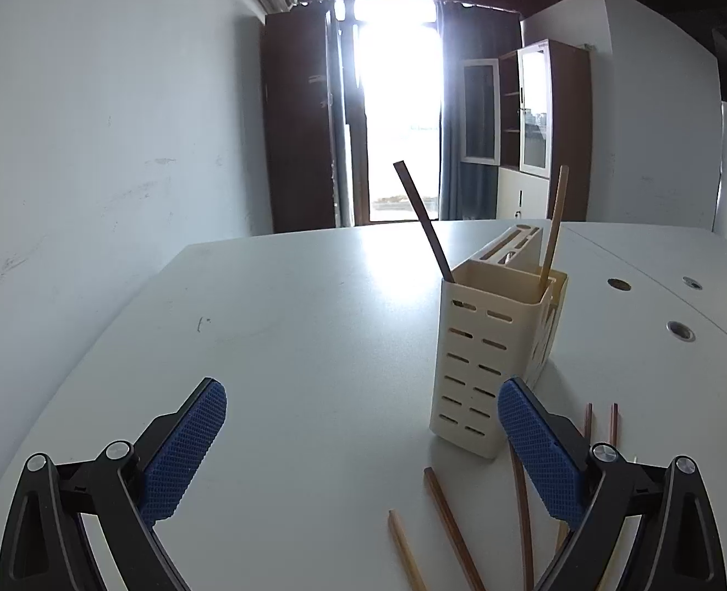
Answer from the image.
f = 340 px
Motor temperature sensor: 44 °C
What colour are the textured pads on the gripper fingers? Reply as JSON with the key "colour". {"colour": "blue"}
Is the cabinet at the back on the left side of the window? No, it's on the right.
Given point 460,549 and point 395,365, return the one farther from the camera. Point 395,365.
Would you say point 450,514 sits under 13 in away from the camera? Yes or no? Yes.
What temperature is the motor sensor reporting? 44 °C
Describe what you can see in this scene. A slotted holder stands on a large pale table with two sticks poking out of it, and several more sticks lie on the table nearby. Two gripper fingers reach in from the bottom corners. In the background there is a bright window with dark curtains, and a cabinet with an open glass door.
